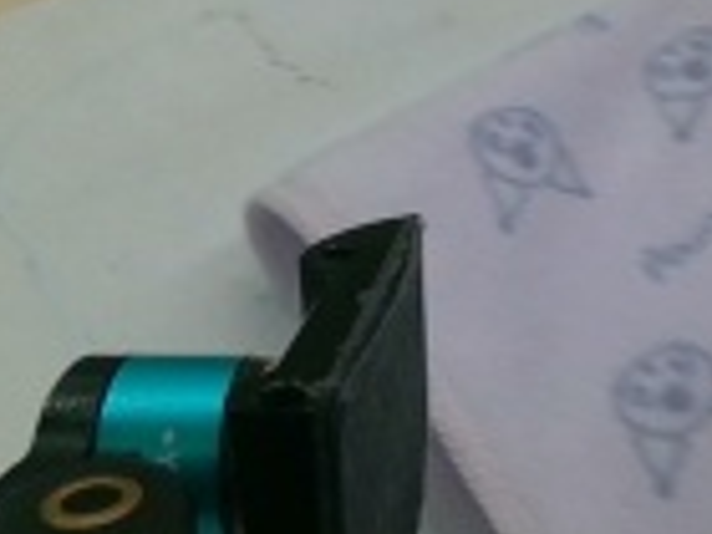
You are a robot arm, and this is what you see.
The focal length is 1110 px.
Pixel (58, 465) and pixel (226, 48) differ in depth, and the closer of them is pixel (58, 465).
The segment joining pixel (643, 205) and pixel (226, 48) has a length of 110 mm.
The distance from the camera to pixel (104, 277) is 242 mm.
